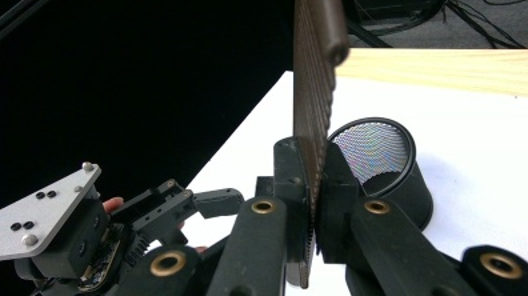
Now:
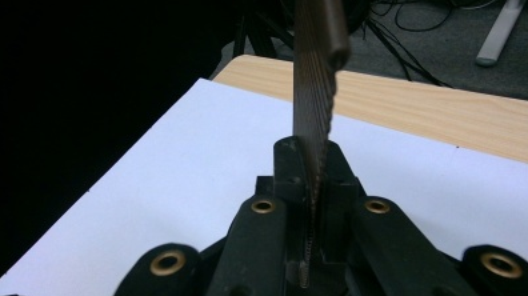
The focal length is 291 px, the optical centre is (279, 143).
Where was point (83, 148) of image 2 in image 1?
[193, 143]
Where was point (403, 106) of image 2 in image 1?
[467, 71]
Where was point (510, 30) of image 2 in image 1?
out of view
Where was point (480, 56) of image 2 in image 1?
out of view
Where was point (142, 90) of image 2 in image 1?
[235, 93]
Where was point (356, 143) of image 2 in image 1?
[421, 105]
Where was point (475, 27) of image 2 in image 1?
out of view
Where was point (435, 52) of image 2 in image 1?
out of view
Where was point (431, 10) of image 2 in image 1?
out of view
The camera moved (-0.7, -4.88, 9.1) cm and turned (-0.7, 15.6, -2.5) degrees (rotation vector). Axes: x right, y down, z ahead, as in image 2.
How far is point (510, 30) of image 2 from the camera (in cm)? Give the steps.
Match in image 1: out of view, so can't triangulate
Estimated depth ≈ 117.2 cm
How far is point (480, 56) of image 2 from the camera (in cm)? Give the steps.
Match in image 1: out of view, so can't triangulate
Estimated depth ≈ 112.0 cm
